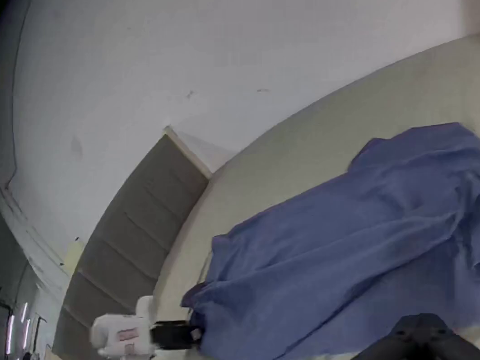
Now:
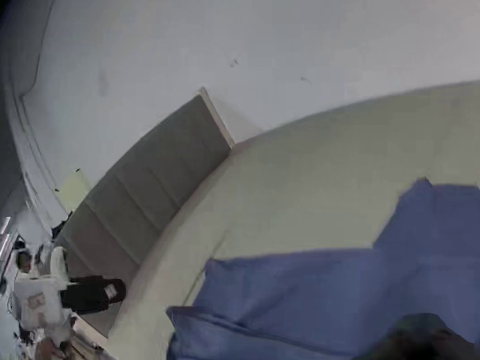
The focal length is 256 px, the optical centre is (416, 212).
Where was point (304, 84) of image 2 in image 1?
[264, 94]
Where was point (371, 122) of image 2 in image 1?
[334, 114]
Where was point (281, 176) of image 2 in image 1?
[251, 193]
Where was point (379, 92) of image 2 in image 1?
[341, 82]
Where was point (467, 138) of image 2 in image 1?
[433, 104]
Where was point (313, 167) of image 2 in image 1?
[279, 176]
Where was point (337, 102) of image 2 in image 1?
[301, 103]
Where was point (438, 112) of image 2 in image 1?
[401, 85]
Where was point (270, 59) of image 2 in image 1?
[225, 78]
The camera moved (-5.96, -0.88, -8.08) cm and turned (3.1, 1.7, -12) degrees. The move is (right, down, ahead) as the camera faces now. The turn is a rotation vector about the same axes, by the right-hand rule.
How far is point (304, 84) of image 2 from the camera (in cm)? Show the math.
In image 1: (264, 94)
Lens distortion: too large to triangulate
Depth: about 97.2 cm
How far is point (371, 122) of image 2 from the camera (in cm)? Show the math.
In image 1: (334, 114)
Lens distortion: too large to triangulate
Depth: about 81.5 cm
